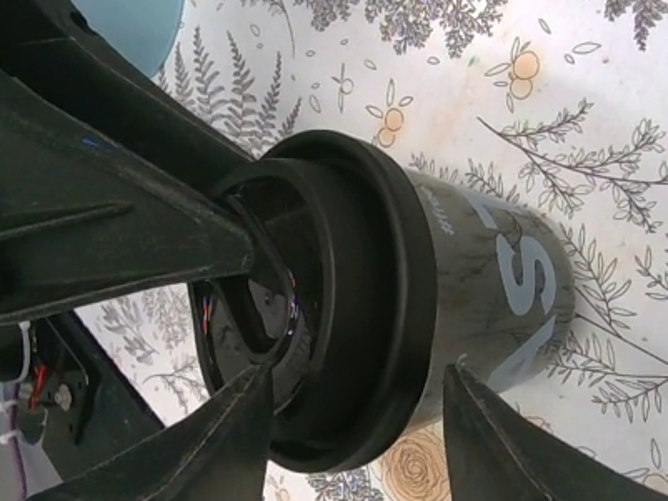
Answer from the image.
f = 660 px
Looking at the surface at <645, 140> and the surface at <120, 421>, what sits nearer the lens is the surface at <645, 140>.
By my estimate, the surface at <265, 263> is 17 centimetres from the camera.
The camera depth at the surface at <52, 157> is 17 centimetres.
Looking at the surface at <535, 235> and the surface at <235, 475>, what sits nearer the lens is the surface at <235, 475>.
Measured in 3D, the distance from the surface at <265, 263> to the surface at <535, 235> is 9 centimetres.
From where the picture was taken, the surface at <625, 416> is about 21 centimetres away.
The distance from the surface at <52, 157> to the surface at <120, 421> is 32 centimetres.
As the crow flies, the surface at <645, 140> to the surface at <235, 475> is 17 centimetres.
